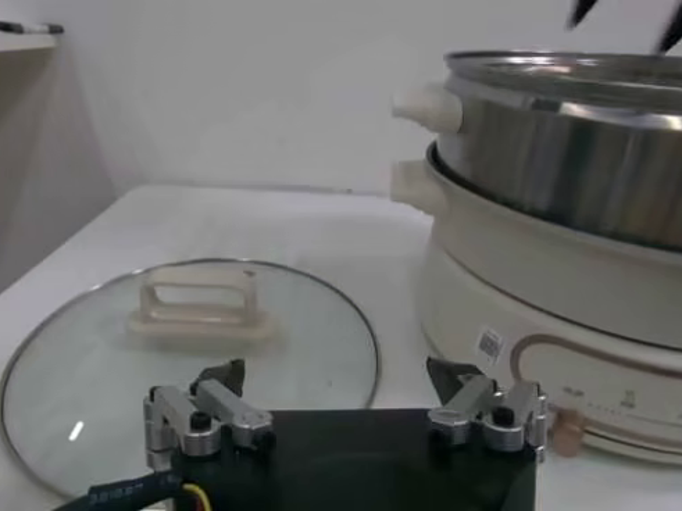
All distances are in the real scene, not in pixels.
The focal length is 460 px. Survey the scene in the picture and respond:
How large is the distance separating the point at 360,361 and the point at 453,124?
0.623ft

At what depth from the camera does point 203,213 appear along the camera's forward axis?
620mm

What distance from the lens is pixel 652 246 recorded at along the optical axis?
0.233 metres

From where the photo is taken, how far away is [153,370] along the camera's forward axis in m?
0.344

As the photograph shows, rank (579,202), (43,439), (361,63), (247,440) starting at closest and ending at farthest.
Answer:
1. (247,440)
2. (579,202)
3. (43,439)
4. (361,63)

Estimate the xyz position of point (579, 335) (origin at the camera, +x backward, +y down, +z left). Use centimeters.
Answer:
(-27.3, 4.6, -13.8)

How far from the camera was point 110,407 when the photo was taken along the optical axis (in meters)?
0.308

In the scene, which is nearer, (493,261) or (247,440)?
(247,440)

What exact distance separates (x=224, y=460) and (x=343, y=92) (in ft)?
1.905

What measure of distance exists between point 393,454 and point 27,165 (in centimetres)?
76.2

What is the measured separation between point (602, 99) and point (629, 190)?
0.151ft

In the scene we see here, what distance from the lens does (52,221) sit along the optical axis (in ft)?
2.365

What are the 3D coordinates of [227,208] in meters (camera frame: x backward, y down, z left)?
(-0.634, -0.065, 0.160)

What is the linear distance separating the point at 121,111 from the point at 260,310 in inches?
18.20

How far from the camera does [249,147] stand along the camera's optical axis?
0.679 meters

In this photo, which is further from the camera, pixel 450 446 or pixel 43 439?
pixel 43 439

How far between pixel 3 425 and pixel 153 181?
48.1 cm

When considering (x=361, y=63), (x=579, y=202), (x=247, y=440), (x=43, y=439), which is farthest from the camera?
(x=361, y=63)

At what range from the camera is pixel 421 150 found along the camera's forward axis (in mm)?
678

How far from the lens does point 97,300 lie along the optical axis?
41.8 centimetres

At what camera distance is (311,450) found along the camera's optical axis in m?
0.143

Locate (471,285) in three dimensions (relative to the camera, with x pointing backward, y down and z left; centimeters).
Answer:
(-31.9, 2.0, -8.9)
